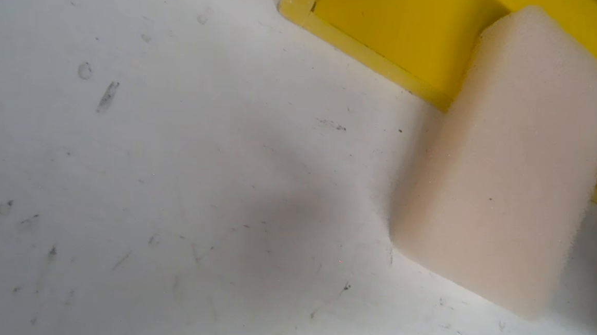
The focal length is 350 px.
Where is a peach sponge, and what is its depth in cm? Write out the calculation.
Location: (510, 161)
Edges: (452, 281), (577, 41)
Apparent size = sqrt((577 - 452)**2 + (281 - 41)**2) = 271 px
True size ~ 11.4 cm
Distance from the camera = focal length * true size / apparent size = 350 * 11.4 / 271 = 14.7 cm
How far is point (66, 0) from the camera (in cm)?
12.3
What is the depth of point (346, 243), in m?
0.15
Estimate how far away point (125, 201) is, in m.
0.12
